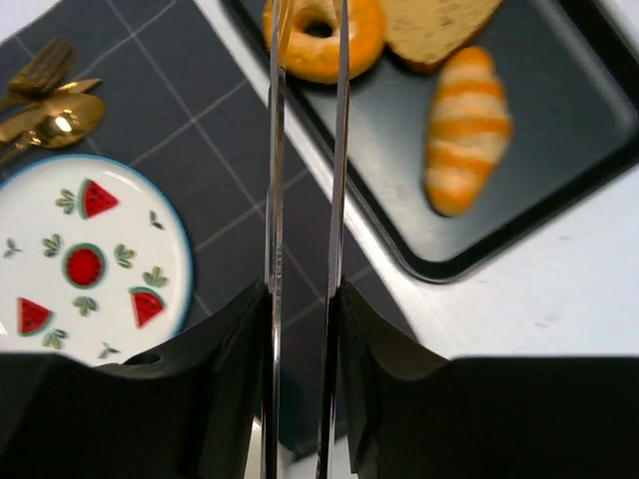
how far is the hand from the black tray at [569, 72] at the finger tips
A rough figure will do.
around 12 inches
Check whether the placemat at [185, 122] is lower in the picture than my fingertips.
no
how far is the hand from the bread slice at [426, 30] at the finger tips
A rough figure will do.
around 10 inches
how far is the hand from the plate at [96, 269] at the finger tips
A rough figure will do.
around 11 inches
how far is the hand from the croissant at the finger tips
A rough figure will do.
around 8 inches
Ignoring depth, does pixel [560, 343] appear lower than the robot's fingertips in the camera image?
yes
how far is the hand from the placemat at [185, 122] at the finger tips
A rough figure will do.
around 10 inches
